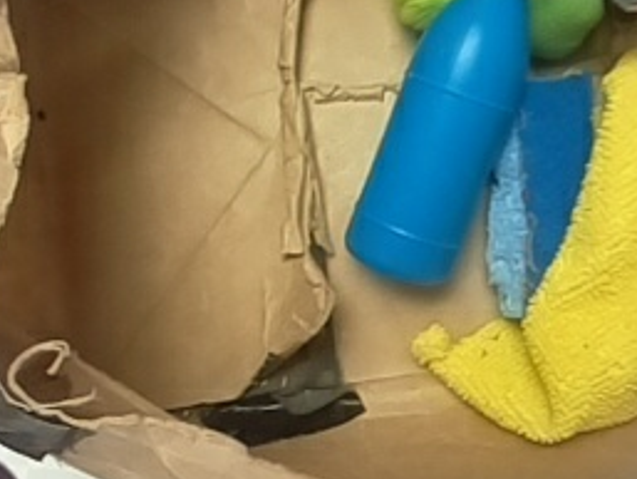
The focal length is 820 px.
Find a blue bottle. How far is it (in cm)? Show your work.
Pixel: (449, 125)
Edges: (410, 64), (519, 106)
Apparent span = √((519 - 410)² + (106 - 64)²) = 117 px
Real span ≈ 3.2 cm
Depth = focal length × real span / apparent span = 820 × 3.2 / 117 = 22.4 cm
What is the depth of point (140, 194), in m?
0.269
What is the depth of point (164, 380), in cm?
26.1
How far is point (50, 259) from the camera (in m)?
0.263
